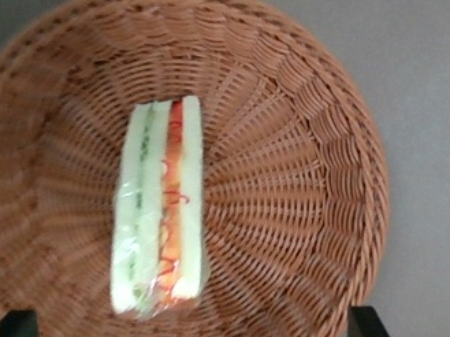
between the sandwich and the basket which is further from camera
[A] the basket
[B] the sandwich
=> [A]
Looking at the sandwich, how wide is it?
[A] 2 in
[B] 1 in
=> [A]
